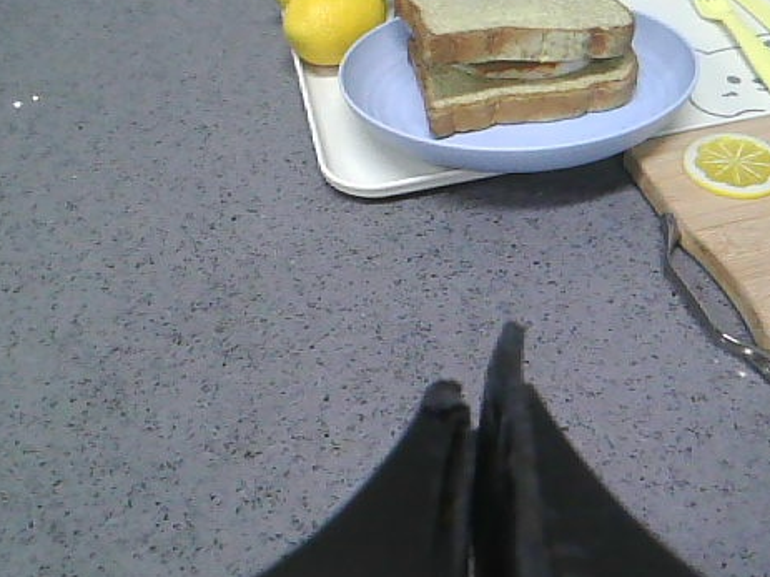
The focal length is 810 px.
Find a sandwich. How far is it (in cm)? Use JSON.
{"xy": [513, 52], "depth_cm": 47.2}
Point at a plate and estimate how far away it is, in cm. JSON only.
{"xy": [380, 88], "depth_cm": 54.2}
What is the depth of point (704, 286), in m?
0.417
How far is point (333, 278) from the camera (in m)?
0.430
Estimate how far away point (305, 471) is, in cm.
34.7
